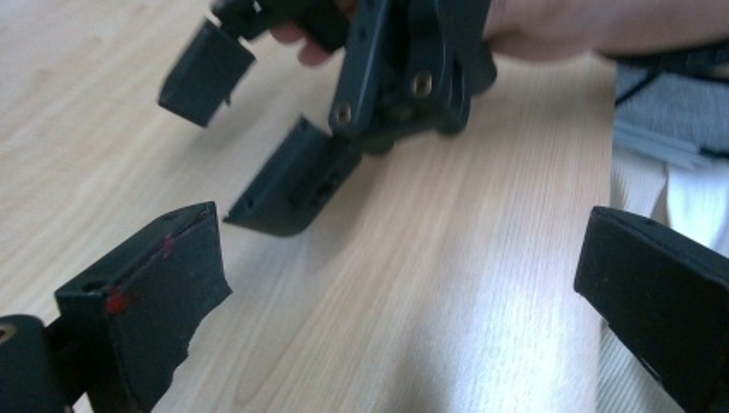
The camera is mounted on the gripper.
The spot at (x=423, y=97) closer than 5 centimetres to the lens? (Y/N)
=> N
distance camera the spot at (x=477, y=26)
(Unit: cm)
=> I'd estimate 10.1 centimetres.
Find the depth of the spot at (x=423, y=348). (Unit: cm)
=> It's 15.0 centimetres away.
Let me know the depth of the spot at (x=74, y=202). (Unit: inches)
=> Around 7.2 inches.
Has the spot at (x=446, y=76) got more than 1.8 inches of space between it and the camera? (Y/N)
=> Y
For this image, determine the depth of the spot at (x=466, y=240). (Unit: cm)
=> Close to 17.9 centimetres.
